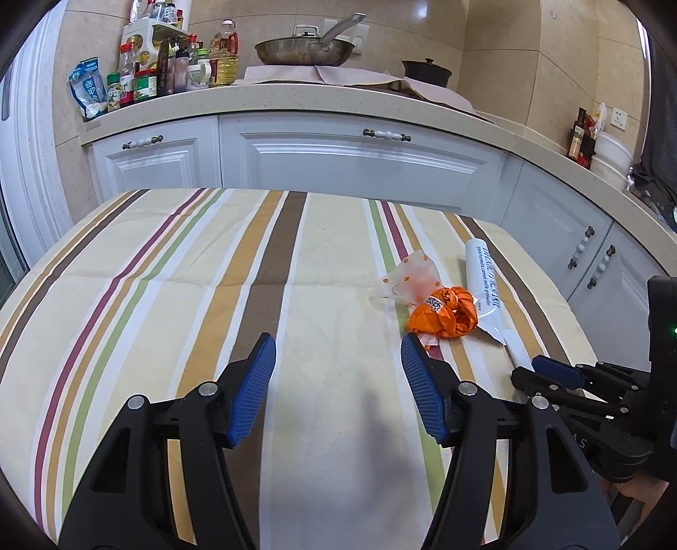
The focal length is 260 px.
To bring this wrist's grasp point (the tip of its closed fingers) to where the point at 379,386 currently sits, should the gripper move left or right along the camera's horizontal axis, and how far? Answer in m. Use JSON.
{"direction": "right", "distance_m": 0.027}

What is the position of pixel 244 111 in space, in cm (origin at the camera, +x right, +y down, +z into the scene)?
(-20.9, -35.6, 46.7)

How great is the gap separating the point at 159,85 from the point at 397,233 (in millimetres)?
696

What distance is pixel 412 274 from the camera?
0.20m

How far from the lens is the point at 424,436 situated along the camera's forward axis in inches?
5.33

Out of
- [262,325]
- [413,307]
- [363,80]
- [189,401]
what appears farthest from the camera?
[363,80]

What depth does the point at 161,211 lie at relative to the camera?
320 mm

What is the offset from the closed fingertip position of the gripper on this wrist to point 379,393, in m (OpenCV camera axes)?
(0.027, 0.045, 0.029)

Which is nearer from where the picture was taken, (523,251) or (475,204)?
(523,251)

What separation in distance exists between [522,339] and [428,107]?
55.0cm

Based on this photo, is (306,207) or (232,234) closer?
(232,234)

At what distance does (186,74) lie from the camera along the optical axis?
43.8 cm

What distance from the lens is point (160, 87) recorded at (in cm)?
42.0

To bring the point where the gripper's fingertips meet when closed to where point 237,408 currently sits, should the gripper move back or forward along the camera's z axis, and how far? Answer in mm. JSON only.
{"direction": "back", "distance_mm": 60}

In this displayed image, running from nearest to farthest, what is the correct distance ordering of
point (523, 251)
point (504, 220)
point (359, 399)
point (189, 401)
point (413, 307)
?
point (189, 401), point (359, 399), point (413, 307), point (523, 251), point (504, 220)

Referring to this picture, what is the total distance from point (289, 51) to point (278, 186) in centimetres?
42.0

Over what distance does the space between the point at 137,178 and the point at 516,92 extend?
48.36 inches

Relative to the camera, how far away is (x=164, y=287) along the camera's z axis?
0.679 feet

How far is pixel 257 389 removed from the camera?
94mm

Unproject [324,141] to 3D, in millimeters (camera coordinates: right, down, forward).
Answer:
(-35, -307, 551)

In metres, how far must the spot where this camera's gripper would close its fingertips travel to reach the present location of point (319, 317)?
0.08

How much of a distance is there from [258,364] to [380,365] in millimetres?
105

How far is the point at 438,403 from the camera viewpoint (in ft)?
0.24

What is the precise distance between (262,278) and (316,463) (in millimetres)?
165

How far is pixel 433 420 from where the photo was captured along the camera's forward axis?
0.235ft

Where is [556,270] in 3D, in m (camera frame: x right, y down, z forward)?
(0.558, -0.007, 0.500)
